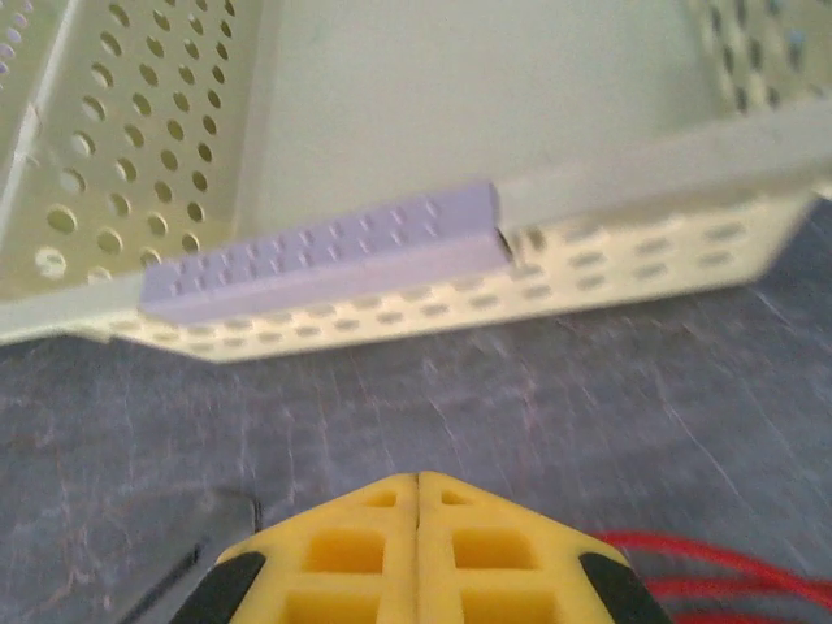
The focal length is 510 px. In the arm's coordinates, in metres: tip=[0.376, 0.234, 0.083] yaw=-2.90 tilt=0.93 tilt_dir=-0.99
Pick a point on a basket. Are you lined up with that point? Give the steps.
Basket: pixel (252, 178)
Going straight down, the gripper lands at: (512, 508)
Offset right in the picture ≈ -0.108 m
Offset up in the picture ≈ 0.140 m
Picture right, in the arm's axes = (cos(yaw), sin(yaw)) = (cos(-2.90), sin(-2.90)) = (-0.971, -0.239)
Picture up, in the arm's axes = (-sin(yaw), cos(yaw)) = (0.239, -0.971)
Move = offset right · picture right + offset up · picture up = -0.108 · (-0.971, -0.239) + 0.140 · (0.239, -0.971) = (0.138, -0.110) m
Target = tip + move = (0.376, 0.234) + (0.138, -0.110) = (0.514, 0.124) m
Distance to move = √(0.138² + (-0.110)²) = 0.176 m
Lined up (within 0.02 m)? 0.176 ≥ 0.02, so no
